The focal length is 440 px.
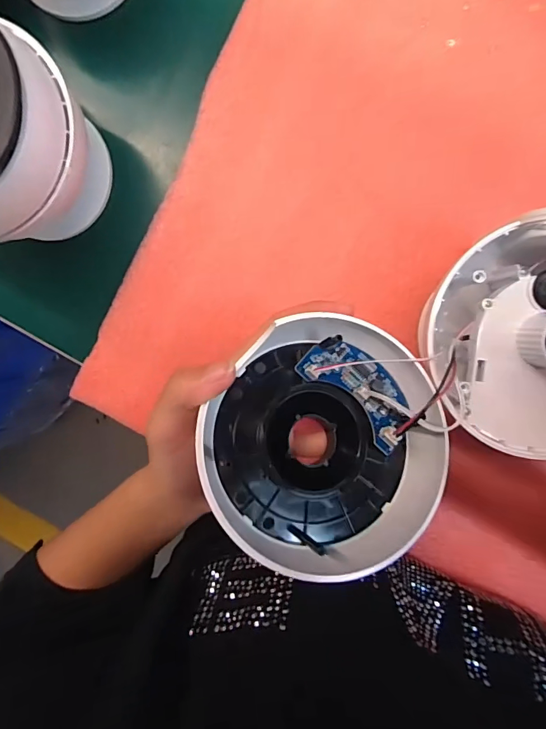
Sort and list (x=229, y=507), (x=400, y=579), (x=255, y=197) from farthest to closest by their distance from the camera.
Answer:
(x=255, y=197), (x=400, y=579), (x=229, y=507)

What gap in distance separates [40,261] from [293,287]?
185 millimetres

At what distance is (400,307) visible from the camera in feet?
0.94

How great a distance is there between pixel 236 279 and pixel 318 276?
0.06 metres

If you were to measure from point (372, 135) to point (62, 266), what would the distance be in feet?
0.78

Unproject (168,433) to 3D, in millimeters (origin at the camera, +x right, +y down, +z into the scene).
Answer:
(-47, 31, 197)

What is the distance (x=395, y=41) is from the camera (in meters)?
0.28

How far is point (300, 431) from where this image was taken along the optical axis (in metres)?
0.25

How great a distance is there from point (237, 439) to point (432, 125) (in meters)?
0.23

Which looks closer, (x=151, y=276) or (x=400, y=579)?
(x=400, y=579)

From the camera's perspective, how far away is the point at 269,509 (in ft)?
0.70

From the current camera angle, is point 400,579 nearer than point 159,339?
Yes

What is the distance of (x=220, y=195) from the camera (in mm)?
297

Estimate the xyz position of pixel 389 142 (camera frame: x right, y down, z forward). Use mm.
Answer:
(75, -143, 282)

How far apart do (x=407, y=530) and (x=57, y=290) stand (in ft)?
0.95

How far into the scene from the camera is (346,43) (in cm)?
27.9

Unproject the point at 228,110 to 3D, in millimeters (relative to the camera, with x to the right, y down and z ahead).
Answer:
(-30, -169, 291)

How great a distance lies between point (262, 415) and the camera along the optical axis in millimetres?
219

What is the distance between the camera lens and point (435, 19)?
0.900 ft

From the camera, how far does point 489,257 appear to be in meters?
0.25

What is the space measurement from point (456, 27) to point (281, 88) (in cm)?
11.5

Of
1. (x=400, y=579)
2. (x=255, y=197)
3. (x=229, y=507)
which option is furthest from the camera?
(x=255, y=197)

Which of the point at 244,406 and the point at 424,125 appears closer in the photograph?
the point at 244,406
